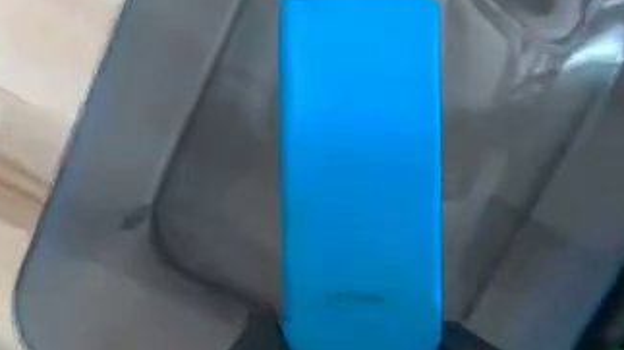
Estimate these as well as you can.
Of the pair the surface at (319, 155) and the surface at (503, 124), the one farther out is the surface at (503, 124).
